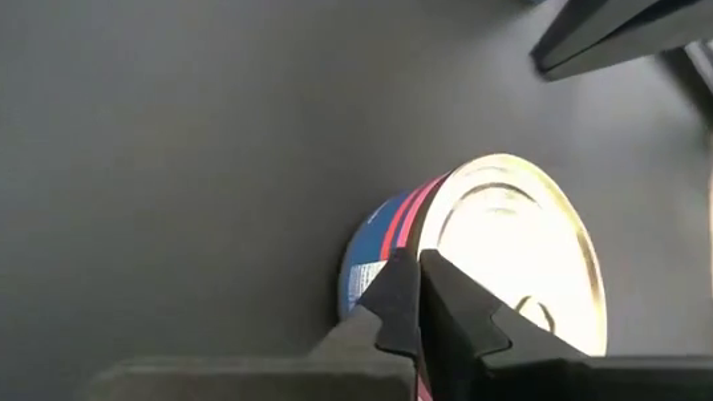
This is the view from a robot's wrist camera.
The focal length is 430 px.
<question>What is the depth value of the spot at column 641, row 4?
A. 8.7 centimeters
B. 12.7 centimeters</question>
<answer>B</answer>
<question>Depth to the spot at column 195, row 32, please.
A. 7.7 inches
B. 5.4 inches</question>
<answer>B</answer>
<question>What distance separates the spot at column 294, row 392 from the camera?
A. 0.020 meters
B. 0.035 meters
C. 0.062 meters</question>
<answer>B</answer>
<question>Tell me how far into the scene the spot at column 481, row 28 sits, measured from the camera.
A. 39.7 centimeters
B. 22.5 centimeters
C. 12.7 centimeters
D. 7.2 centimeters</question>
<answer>B</answer>
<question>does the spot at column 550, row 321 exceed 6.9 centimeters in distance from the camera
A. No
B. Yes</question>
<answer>B</answer>
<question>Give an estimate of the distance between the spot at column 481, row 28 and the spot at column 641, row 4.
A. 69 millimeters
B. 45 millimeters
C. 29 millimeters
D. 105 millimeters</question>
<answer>D</answer>
